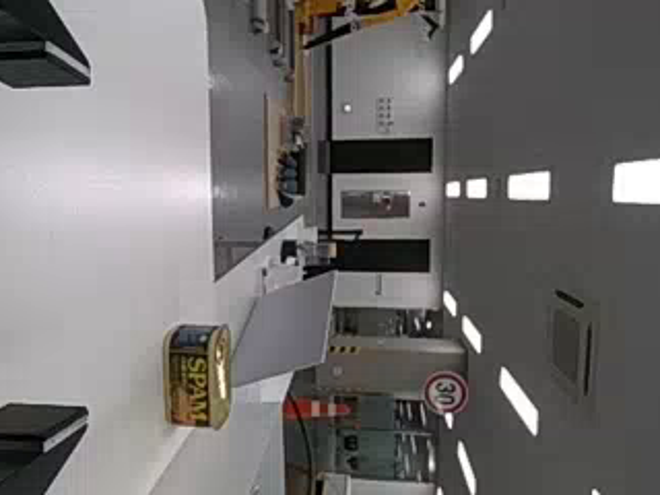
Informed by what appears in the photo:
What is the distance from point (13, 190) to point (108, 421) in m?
0.191

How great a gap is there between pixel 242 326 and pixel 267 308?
91mm

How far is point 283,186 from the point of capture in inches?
198.07

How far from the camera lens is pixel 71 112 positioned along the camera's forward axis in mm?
287

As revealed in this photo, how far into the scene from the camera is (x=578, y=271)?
12.537ft

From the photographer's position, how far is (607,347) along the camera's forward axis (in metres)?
3.399

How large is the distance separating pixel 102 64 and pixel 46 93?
72 mm

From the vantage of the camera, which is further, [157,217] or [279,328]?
[279,328]

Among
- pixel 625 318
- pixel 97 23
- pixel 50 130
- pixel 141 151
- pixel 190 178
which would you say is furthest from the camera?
pixel 625 318

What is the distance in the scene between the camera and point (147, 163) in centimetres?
39.4

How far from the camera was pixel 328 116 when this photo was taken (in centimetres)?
969.7

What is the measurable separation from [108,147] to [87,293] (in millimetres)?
113

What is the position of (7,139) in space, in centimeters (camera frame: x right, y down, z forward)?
(-17.7, -5.9, 23.2)

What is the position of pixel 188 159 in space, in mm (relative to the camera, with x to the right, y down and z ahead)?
(-158, -98, 488)

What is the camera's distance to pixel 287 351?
3.049ft

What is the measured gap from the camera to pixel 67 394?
0.284 m

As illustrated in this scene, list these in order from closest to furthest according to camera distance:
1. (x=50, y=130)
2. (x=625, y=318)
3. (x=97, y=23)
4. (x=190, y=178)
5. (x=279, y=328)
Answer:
(x=50, y=130) < (x=97, y=23) < (x=190, y=178) < (x=279, y=328) < (x=625, y=318)

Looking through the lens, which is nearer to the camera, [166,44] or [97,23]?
[97,23]

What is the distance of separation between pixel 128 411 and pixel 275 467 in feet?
0.887

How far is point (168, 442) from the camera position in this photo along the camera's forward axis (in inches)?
17.30

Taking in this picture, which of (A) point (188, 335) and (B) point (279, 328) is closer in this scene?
(A) point (188, 335)

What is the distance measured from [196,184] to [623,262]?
342.7cm

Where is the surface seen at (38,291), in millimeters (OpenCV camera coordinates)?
(-175, 27, 256)
